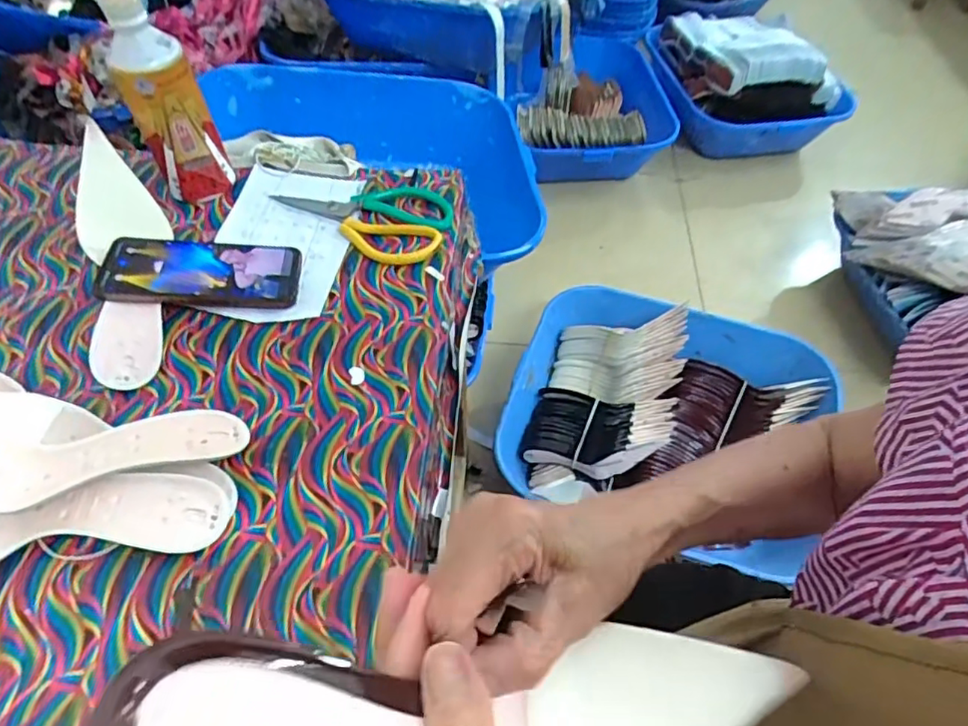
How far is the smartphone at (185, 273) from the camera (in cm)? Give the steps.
Edge pixels: (98, 268), (299, 280)
True size parallel to the image plane ≈ 17.9 cm
Size in pixels = √((299 − 98)² + (280 − 268)²) = 201 px
Focal length ≈ 590 px
Depth = focal length × true size ÷ size in pixels = 590 × 17.9 ÷ 201 = 52.5 cm
